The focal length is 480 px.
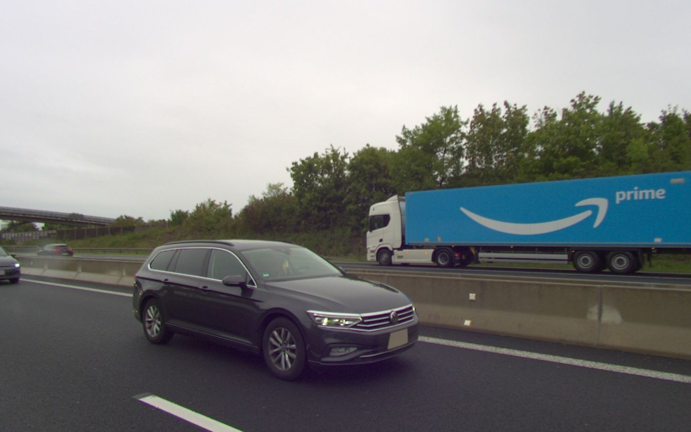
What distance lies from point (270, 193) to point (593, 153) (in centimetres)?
3272

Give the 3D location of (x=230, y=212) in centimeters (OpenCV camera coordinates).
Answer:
(-1454, -37, 6018)

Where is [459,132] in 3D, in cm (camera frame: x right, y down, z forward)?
(860, -610, 3652)

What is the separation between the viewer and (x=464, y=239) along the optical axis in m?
24.3

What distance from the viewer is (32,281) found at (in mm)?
18374

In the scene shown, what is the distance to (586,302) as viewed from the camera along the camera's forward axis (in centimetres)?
662

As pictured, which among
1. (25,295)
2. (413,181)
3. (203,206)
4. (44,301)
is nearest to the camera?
(44,301)

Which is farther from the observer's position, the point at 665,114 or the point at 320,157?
the point at 320,157

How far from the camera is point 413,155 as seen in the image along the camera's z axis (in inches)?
1379

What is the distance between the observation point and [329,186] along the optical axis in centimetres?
4299

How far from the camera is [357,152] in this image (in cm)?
4181

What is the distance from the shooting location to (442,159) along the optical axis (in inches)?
1486

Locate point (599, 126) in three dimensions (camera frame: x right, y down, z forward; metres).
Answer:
(15.96, -5.43, 30.79)

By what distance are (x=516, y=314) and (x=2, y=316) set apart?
32.6 ft

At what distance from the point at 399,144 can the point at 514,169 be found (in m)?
8.88

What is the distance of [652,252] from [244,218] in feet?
132

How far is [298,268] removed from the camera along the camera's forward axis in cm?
693

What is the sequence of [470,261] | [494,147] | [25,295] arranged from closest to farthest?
[25,295], [470,261], [494,147]

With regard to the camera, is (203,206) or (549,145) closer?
(549,145)

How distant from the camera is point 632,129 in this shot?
31123 millimetres

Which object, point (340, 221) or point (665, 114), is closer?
point (665, 114)

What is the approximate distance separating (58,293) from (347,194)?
32.4m

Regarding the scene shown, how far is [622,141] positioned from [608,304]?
26602 mm
